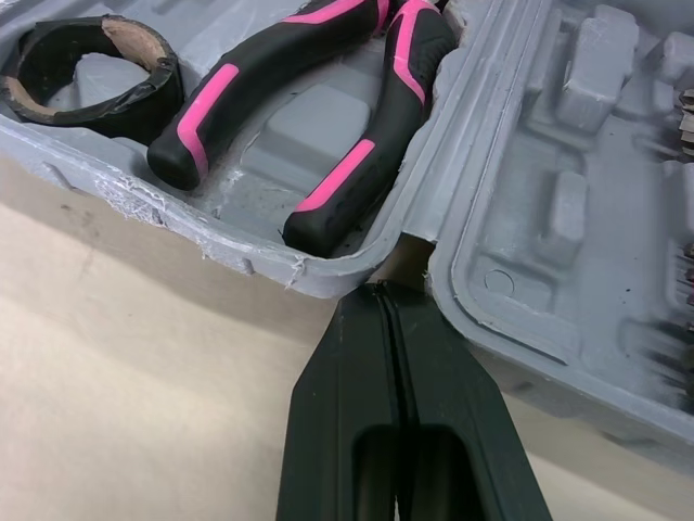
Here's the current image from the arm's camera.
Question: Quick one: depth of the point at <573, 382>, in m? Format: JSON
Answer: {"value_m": 0.076}

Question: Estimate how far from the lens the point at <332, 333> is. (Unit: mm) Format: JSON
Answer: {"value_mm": 79}

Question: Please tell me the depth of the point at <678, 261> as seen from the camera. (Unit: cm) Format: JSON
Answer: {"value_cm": 10.5}

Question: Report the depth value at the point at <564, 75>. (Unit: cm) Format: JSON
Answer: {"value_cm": 13.6}

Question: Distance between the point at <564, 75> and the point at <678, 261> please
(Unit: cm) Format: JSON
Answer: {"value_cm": 6.8}

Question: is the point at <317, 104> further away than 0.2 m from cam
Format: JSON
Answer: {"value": false}

